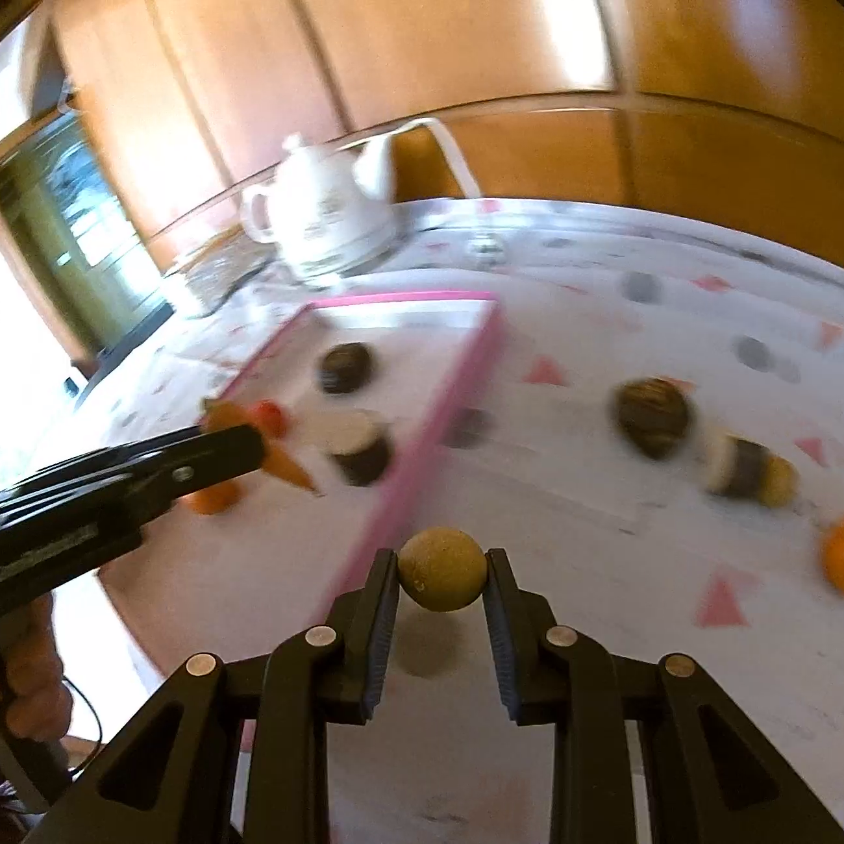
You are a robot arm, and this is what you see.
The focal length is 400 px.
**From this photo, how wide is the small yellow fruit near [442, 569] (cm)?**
2.5 cm

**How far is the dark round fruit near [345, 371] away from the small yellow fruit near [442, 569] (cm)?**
18.6 cm

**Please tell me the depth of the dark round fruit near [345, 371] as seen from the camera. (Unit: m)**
0.257 m

